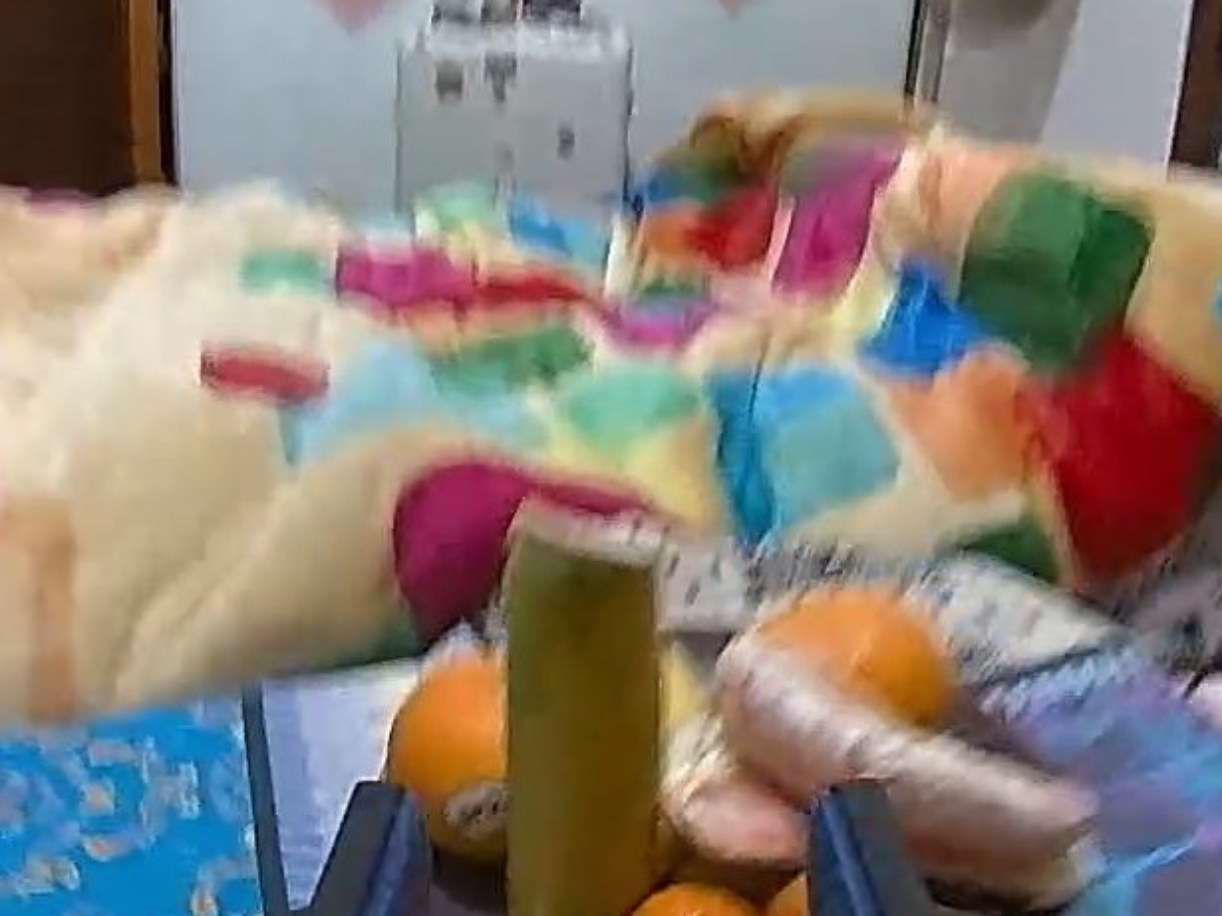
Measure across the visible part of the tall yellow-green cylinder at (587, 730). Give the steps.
Actual span: about 3.4 cm
Opposite edges: (510, 731), (661, 730)
Apparent span = sqrt((661 - 510)^2 + (731 - 730)^2) = 151 px
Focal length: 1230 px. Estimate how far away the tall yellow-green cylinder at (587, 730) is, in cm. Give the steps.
Distance = focal length * actual span / apparent span = 1230 * 3.4 / 151 = 27.7 cm
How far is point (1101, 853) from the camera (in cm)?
34.3
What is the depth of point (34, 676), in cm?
52.7
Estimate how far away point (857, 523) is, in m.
0.687
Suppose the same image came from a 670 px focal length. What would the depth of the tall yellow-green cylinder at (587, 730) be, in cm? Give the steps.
Distance = focal length * actual span / apparent span = 670 * 3.4 / 151 = 15.1 cm
